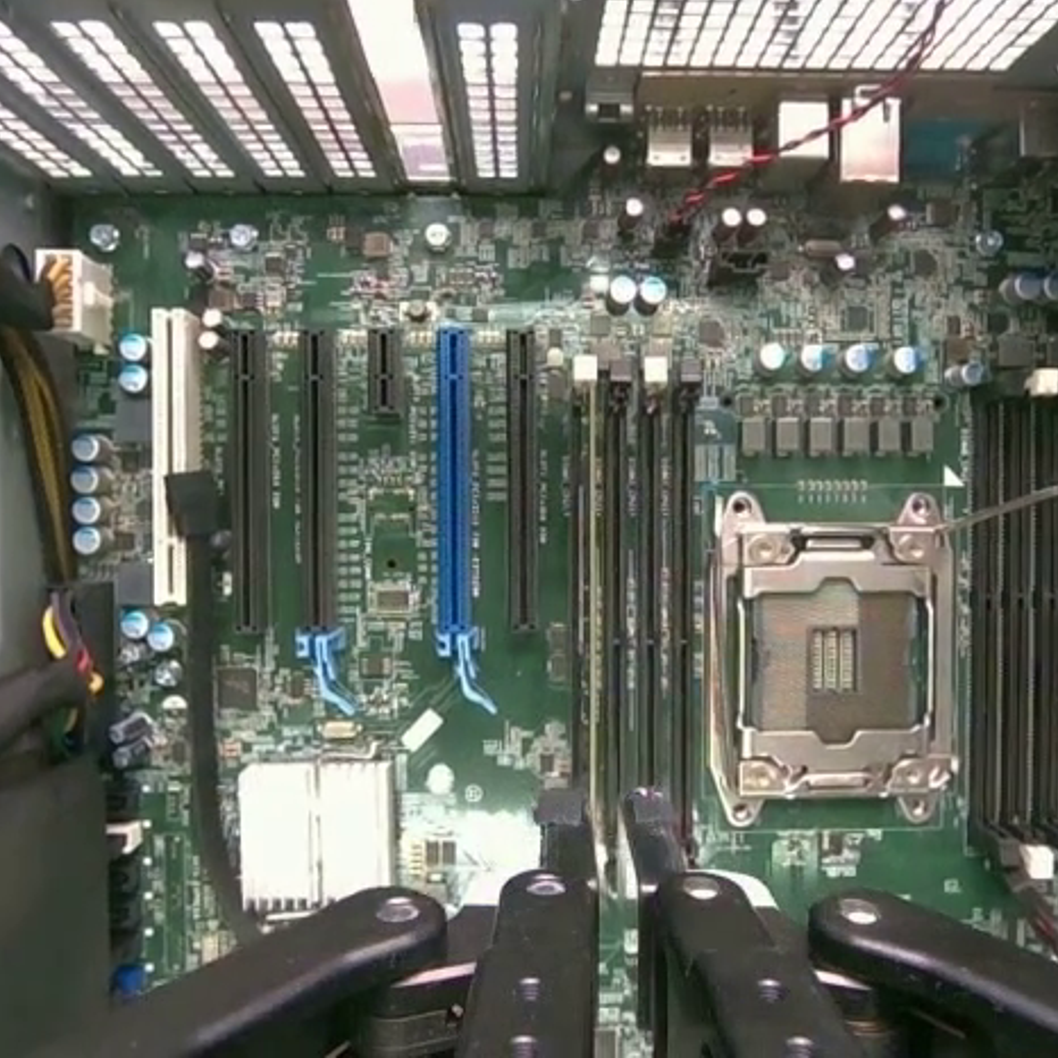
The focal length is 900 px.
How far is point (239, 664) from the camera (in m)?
0.27
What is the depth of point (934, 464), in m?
0.28
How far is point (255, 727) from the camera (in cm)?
27.2
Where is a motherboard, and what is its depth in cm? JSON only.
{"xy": [398, 534], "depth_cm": 27.2}
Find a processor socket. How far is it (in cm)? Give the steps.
Position in the image: (825, 652)
Endpoints: (827, 525), (833, 796)
Span in pixels = sqrt((833 - 827)^2 + (796 - 525)^2) = 271 px
Physical span ≈ 8.2 cm
Distance from the camera = focal length * physical span / span in pixels = 900 * 8.2 / 271 = 27.2 cm
